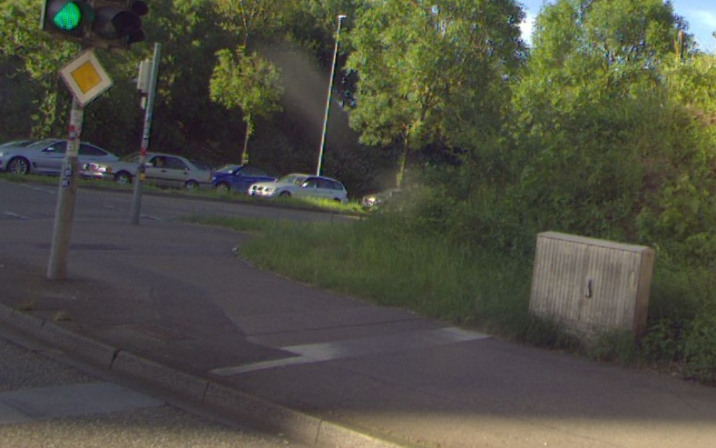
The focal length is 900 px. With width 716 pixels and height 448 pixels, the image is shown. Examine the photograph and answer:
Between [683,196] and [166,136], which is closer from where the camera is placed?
[683,196]

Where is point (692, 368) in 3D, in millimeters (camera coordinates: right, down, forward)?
(2942, 1228, 7558)

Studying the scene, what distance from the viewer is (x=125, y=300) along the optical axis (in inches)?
346

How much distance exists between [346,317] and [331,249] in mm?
5070

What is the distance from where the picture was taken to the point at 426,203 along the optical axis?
1295cm

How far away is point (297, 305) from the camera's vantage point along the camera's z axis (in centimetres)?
952

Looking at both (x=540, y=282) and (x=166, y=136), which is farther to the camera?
(x=166, y=136)

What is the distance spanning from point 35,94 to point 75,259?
1563 inches

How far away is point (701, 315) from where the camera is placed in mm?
8340

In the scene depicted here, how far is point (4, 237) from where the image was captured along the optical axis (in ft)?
44.7

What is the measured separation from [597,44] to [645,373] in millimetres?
25364

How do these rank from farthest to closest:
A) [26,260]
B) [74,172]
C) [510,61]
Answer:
[74,172] > [510,61] > [26,260]

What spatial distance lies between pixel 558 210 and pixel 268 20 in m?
55.8

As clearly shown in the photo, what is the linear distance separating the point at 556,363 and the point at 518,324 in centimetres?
97

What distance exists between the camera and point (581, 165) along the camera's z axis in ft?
41.0

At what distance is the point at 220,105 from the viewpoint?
5737cm

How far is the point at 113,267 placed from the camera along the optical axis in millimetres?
11033

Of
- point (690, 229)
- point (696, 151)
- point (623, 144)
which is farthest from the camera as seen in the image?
point (623, 144)

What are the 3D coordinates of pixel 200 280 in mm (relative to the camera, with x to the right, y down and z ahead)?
(-1720, 604, 10558)

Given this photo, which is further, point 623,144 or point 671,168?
point 623,144

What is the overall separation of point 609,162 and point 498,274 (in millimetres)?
2721

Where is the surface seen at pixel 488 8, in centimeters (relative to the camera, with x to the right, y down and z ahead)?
(350, -551, 2352)

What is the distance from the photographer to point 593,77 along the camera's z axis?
30.1 metres
